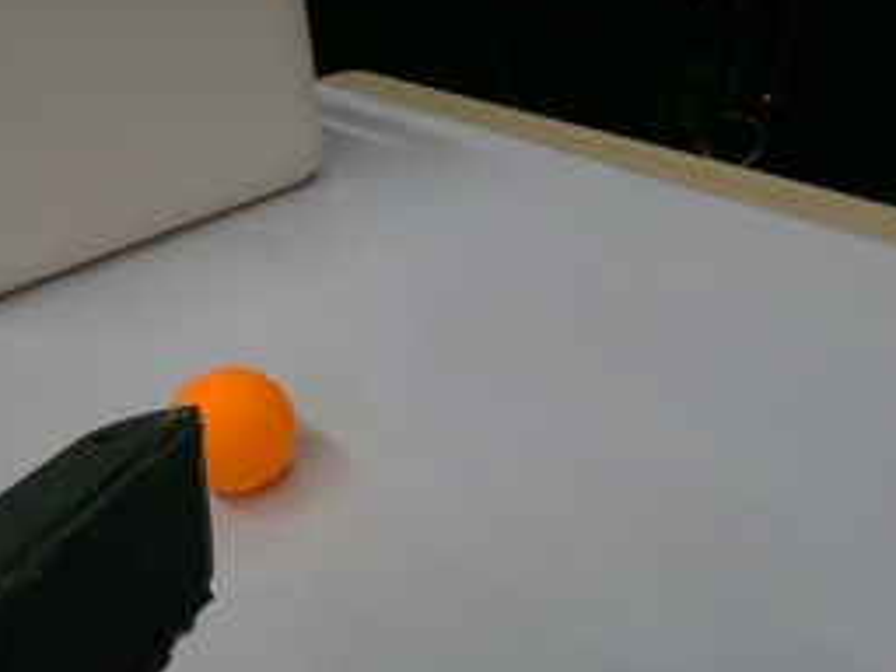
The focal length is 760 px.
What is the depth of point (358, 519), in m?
0.24
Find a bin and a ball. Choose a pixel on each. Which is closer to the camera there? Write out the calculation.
Bin: at (43, 113), depth ~ 33.3 cm
Ball: at (236, 428), depth ~ 22.9 cm
Comparison: 22.9 < 33.3
Closer: ball
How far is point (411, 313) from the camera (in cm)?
33.1
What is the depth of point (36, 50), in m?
0.32
